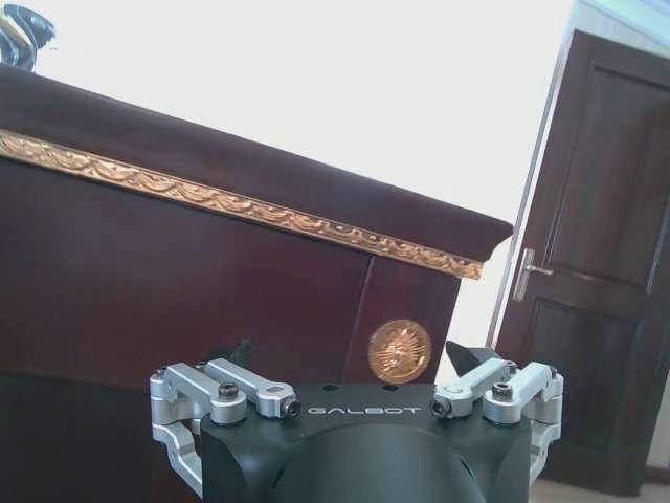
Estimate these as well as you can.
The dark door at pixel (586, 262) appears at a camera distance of 1.6 m.
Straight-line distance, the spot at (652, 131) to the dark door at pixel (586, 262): 0.6 m.
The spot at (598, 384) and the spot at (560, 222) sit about 0.7 m from each other.
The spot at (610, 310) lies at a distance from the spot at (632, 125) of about 0.7 m.
